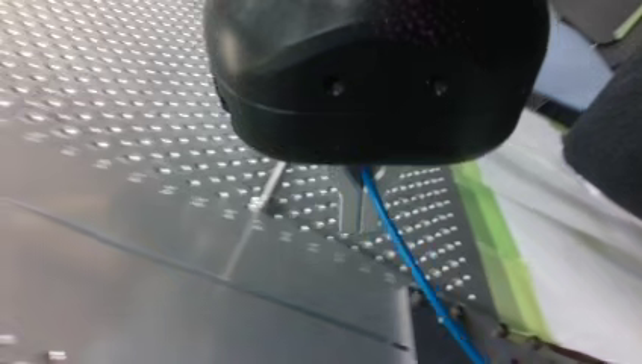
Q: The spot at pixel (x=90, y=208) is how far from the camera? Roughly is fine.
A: I'd estimate 252 millimeters.
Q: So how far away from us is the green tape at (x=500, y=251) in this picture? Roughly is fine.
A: Maybe 426 millimeters.
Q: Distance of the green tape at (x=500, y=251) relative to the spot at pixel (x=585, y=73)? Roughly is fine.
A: About 875 millimeters.
